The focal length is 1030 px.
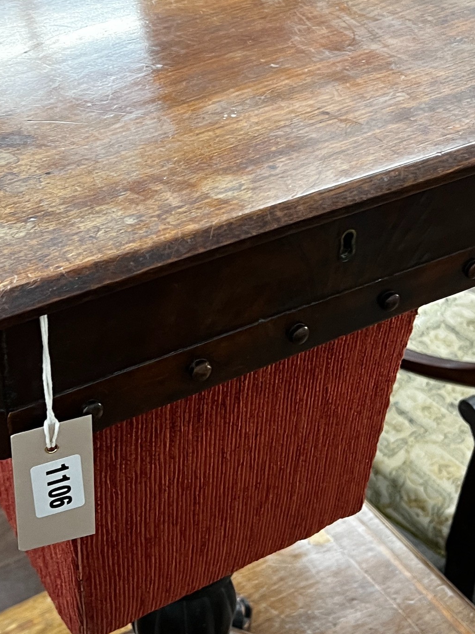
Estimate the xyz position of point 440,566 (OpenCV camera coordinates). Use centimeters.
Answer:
(33, 41, 174)

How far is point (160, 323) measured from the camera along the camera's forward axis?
0.61 meters

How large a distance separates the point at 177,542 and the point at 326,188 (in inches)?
14.0

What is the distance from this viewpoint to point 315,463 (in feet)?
2.89

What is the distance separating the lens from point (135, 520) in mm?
787

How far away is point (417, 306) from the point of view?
0.76m

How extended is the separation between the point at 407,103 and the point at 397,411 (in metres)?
1.07

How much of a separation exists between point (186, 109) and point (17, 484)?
26 cm

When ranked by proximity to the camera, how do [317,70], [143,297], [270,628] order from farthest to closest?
[270,628], [317,70], [143,297]

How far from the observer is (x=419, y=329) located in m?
1.86

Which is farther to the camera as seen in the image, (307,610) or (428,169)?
(307,610)

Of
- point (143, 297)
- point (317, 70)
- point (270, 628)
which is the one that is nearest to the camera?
point (143, 297)

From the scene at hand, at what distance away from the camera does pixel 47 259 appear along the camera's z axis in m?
0.54

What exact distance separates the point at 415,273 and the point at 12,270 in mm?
302

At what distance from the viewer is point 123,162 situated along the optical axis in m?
0.62

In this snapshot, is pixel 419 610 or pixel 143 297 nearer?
pixel 143 297

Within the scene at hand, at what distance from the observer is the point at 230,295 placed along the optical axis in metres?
0.63

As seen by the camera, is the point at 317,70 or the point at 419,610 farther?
the point at 419,610

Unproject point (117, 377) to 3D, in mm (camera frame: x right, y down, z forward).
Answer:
(-71, 35, 612)

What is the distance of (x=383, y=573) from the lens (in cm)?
130

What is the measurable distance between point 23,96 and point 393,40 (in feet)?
0.94

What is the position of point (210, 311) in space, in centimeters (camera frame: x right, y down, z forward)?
(-2, 0, 63)

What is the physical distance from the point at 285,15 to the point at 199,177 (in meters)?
0.27
